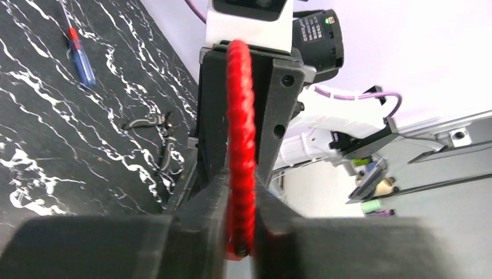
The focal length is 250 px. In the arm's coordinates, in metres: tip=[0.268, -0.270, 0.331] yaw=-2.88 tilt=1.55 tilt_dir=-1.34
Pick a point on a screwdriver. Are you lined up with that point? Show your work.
Screwdriver: pixel (83, 61)
Spot straight below the gripper: left of the picture
Offset right in the picture ~ -0.030 m (as if seen from straight overhead; perspective puts the point's pixel right of the landing spot)
Offset up in the picture ~ 0.294 m
Picture right, in the arm's axes = (cos(yaw), sin(yaw)) = (cos(-2.88), sin(-2.88)) = (-0.966, -0.259)
Picture up, in the arm's axes = (-sin(yaw), cos(yaw)) = (0.259, -0.966)
Move = offset right * picture right + offset up * picture up = -0.030 * (-0.966, -0.259) + 0.294 * (0.259, -0.966) = (0.105, -0.276) m
New position = tip + move = (0.268, -0.270) + (0.105, -0.276) = (0.373, -0.546) m
Length of the move = sqrt(0.105**2 + (-0.276)**2) = 0.295 m
Lined up (within 0.02 m)? 0.295 >= 0.02, so no
